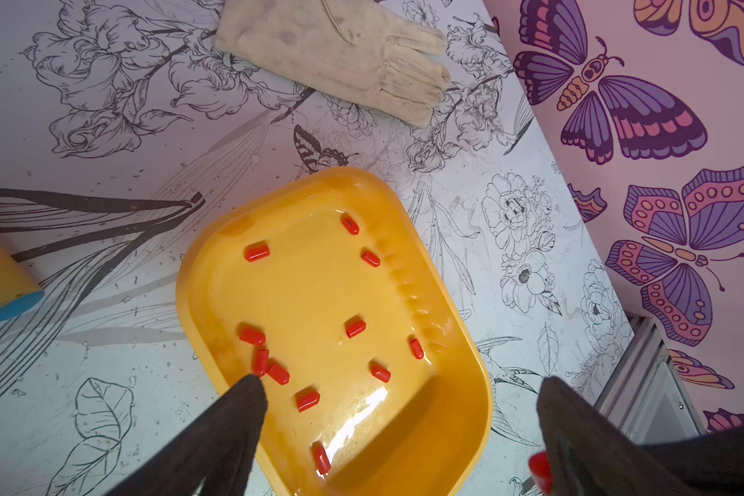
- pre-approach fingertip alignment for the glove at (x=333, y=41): 0.07 m left / 0.11 m up
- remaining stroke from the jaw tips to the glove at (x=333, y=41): 0.31 m
